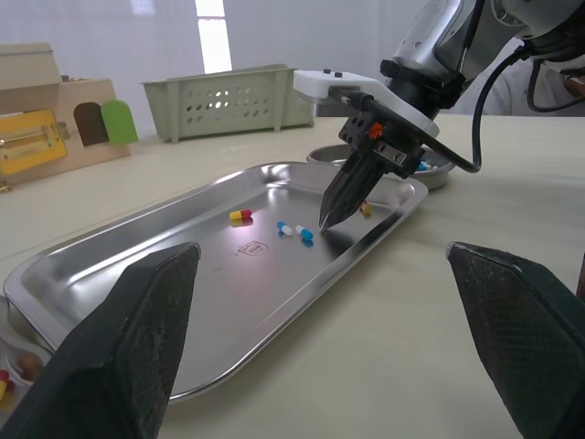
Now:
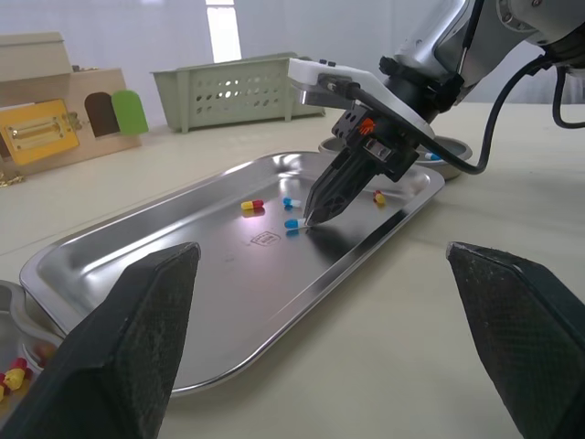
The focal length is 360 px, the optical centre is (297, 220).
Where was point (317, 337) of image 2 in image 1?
[304, 346]
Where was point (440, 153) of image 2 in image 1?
moved
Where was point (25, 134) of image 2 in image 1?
[12, 144]
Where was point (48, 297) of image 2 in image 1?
[33, 308]
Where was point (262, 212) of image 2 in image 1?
[250, 222]
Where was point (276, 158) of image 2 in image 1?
[265, 168]
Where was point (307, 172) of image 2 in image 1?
[295, 182]
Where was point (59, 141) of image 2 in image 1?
[47, 150]
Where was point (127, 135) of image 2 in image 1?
[116, 145]
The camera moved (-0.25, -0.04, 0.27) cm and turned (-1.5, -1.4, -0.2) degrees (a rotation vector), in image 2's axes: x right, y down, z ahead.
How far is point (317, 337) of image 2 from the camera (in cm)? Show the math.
Same point in image 1: (304, 346)
Lens distortion: small
With the camera's turn undone = (304, 346) rotated by (1.5, 1.4, 0.2) degrees = (312, 336)
Parallax in x = 312 − 317 = -5 px, too small to triangulate
Depth by eye ≈ 19.4 cm
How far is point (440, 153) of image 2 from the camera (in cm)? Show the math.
Same point in image 1: it moved, so can't triangulate
Depth by eye ≈ 25.2 cm
